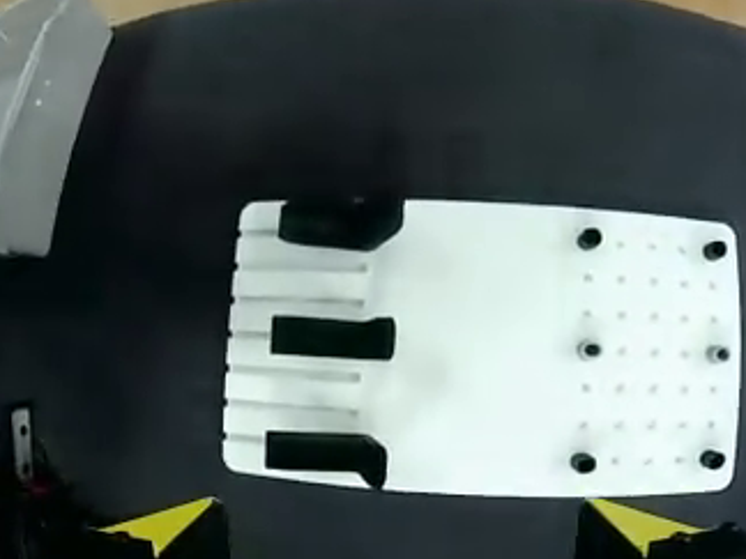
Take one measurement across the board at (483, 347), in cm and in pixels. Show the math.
True span ~ 15.8 cm
Opposite edges: (477, 495), (489, 204)
Span in the image = sqrt((489 - 477)**2 + (495 - 204)**2) = 291 px
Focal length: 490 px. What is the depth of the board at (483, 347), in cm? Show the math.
Distance from the camera = focal length * true span / span in the image = 490 * 15.8 / 291 = 26.6 cm
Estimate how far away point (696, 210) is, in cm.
25.4
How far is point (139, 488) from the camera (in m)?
0.271
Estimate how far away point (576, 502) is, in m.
0.248
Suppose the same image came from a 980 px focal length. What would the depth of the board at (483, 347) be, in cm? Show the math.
Distance from the camera = focal length * true span / span in the image = 980 * 15.8 / 291 = 53.2 cm
